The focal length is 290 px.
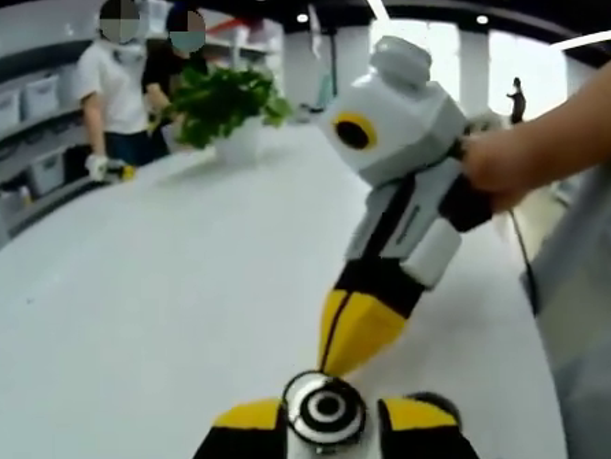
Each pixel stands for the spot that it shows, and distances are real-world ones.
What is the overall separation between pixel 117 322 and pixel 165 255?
0.413ft

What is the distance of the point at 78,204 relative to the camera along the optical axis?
0.710 m

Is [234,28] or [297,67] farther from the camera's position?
[297,67]

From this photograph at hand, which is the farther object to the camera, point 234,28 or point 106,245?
point 234,28

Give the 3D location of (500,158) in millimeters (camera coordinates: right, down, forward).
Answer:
(126, -51, 157)

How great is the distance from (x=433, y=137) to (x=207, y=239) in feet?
1.030

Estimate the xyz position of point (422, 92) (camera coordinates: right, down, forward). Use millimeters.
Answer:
(65, -81, 145)

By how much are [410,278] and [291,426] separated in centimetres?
9.8

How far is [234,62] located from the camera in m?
3.066

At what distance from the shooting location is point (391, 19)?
3.943m

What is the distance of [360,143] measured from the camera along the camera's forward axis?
6.62 inches

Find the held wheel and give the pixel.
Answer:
(325,410)

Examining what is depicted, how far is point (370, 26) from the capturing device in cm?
411.7

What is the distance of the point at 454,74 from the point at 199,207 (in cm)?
511.8

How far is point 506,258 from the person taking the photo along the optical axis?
279mm

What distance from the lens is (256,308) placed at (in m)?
0.241

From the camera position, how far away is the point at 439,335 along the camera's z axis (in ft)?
0.636

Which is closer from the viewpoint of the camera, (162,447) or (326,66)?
(162,447)

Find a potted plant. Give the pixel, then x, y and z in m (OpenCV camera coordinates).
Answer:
(219, 99), at (-0.220, -0.337, 0.674)
